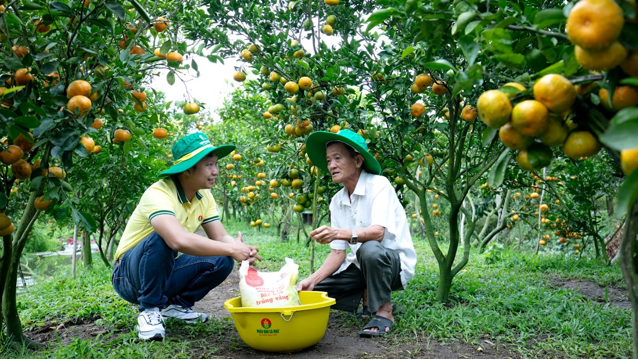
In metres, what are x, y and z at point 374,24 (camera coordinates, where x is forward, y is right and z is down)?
(1.54, 0.18, -0.50)

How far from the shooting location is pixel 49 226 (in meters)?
13.9

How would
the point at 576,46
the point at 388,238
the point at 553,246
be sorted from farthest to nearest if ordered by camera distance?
the point at 553,246 > the point at 388,238 > the point at 576,46

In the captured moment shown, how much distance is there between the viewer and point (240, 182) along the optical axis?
9367mm

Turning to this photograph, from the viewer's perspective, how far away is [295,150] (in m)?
4.15

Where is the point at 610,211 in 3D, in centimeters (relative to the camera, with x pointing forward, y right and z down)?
(746, 456, 50)

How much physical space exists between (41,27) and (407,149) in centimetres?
216

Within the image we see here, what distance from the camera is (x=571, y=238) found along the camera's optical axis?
6301mm

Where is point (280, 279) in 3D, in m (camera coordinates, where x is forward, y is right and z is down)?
(2.42, -0.19, 0.51)

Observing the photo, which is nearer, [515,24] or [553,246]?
[515,24]

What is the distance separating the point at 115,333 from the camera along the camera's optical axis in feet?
8.80

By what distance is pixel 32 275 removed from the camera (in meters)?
8.12

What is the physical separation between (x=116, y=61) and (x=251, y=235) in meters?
9.00

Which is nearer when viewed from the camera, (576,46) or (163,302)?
(576,46)

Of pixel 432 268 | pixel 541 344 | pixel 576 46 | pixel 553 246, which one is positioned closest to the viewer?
pixel 576 46

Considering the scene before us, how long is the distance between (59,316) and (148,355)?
1376 mm

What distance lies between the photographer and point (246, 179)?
28.9 ft

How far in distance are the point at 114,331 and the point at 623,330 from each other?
2750 mm

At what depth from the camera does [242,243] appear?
8.55 ft

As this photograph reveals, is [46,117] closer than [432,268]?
Yes

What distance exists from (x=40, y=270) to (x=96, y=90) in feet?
28.8

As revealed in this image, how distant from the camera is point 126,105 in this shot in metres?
2.76

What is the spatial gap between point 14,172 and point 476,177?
96.4 inches
